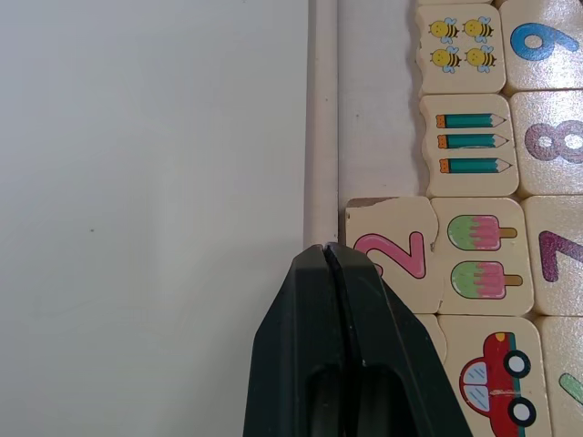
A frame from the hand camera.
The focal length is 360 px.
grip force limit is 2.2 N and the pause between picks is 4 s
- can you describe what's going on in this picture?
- A dark gripper points at a set of cream puzzle tiles lined up on the right, showing numbers and matching pictures like bees, pencils and ice pops. The left side is a mostly empty, pale surface, with a light raised strip running between it and the tiles.
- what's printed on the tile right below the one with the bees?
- It has three teal pencils printed on it, stacked one above the other.
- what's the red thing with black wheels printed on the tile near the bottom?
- a car
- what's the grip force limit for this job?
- The grip force limit is 2.2 N.
- In this image, which is closer: the spot at pixel (325, 312) or the spot at pixel (17, 269)? Use a full sentence.
- Depth-wise, of the spot at pixel (325, 312) and the spot at pixel (17, 269), the nearer is the spot at pixel (325, 312).
